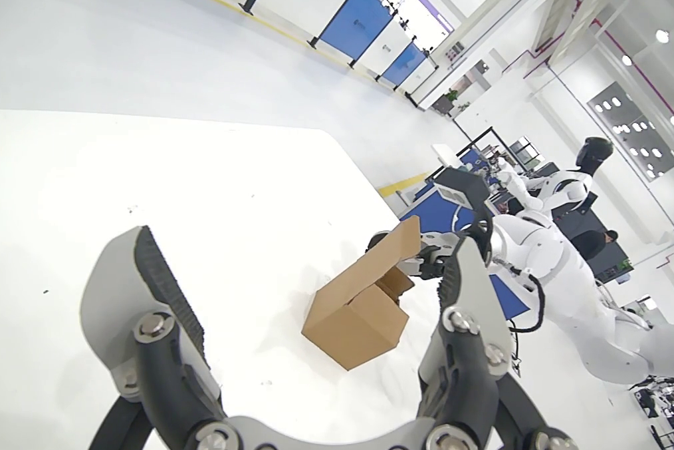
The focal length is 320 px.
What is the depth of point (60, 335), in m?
0.220
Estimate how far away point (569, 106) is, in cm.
576.8
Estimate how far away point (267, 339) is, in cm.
34.3
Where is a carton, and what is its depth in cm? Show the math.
Pixel: (355, 319)
Endpoints: (350, 265), (404, 330)
Span in pixels = sqrt((404 - 350)^2 + (330 - 265)^2) = 85 px
Physical span ≈ 9.7 cm
Distance from the camera = focal length * physical span / span in pixels = 320 * 9.7 / 85 = 36.5 cm
